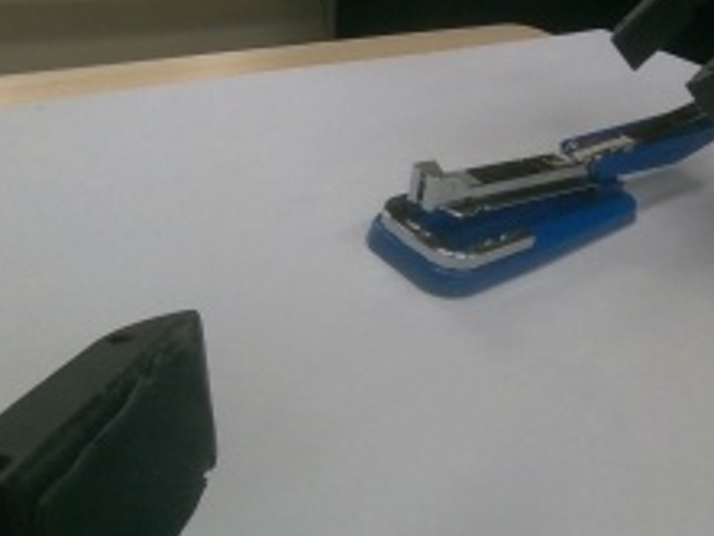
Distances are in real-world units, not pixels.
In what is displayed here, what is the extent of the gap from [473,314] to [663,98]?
1.125 ft

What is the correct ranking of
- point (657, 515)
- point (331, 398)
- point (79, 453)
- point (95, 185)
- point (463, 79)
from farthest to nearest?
point (463, 79), point (95, 185), point (331, 398), point (657, 515), point (79, 453)

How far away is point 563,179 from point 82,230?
0.665 ft

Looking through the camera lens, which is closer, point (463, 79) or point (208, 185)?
point (208, 185)

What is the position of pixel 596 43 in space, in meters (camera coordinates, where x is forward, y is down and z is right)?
(0.625, -0.206, 0.219)

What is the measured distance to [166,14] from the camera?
1480 millimetres

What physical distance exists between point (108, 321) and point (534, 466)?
0.148m

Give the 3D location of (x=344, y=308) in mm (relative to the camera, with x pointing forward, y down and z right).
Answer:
(260, 15, -4)

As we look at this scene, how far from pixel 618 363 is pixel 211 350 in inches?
5.58

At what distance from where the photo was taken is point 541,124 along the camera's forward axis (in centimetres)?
43.7

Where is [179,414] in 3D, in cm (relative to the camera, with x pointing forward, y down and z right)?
(8.7, 1.8, -2.1)

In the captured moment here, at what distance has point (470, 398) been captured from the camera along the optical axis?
22.4cm

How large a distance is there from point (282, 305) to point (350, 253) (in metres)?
0.044

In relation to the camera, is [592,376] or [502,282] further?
[502,282]

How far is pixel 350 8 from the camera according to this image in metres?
1.491

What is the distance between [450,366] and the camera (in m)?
0.236

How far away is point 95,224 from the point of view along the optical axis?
296 millimetres

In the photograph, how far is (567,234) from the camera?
300 millimetres

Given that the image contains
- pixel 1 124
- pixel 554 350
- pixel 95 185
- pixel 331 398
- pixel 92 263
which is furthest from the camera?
pixel 1 124

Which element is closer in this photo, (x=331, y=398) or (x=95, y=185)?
(x=331, y=398)

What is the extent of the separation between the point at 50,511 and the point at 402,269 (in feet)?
0.727

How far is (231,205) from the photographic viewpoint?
317mm

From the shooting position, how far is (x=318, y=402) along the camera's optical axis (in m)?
0.220
